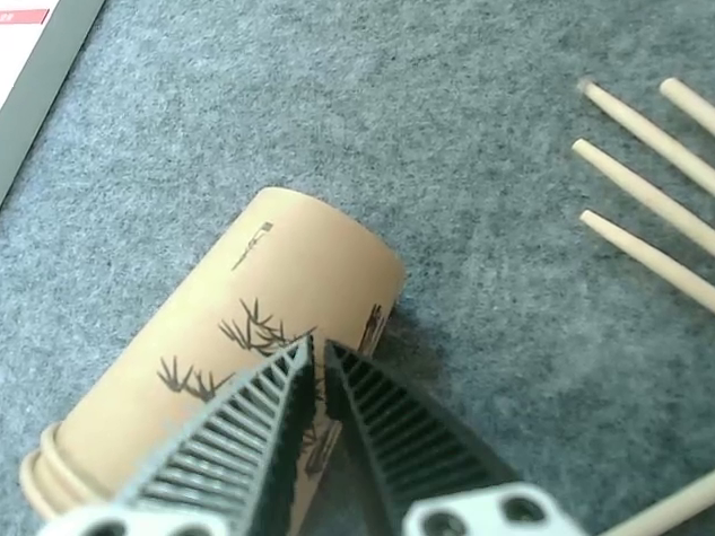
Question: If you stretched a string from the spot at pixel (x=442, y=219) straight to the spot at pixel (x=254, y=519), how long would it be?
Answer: ~12.4 centimeters

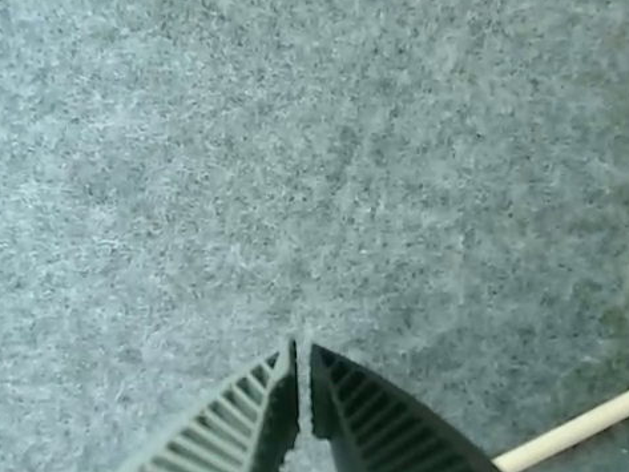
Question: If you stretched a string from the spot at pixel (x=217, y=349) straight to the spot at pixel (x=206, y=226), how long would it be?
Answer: ~3.5 centimeters

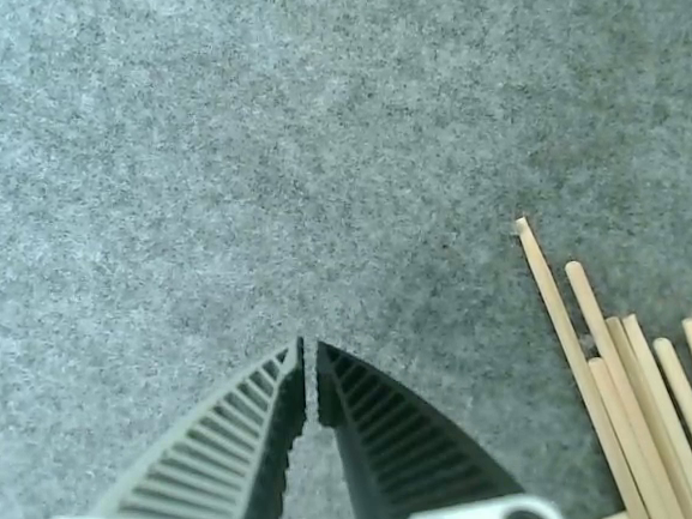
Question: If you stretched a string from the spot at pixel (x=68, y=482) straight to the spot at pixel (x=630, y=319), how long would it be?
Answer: ~20.8 centimeters

